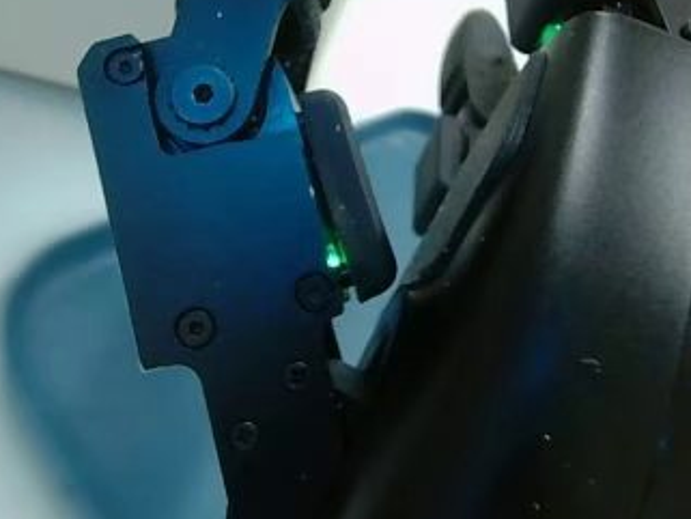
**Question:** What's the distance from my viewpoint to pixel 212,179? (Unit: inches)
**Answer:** ~2.9 inches

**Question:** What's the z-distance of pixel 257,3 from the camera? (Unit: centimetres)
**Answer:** ~7.4 centimetres

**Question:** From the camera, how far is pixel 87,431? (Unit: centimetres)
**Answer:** ~18.1 centimetres

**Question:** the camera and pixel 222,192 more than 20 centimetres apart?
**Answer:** nope

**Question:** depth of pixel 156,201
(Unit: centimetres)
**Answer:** ~7.3 centimetres

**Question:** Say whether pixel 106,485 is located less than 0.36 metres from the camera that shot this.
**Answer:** yep

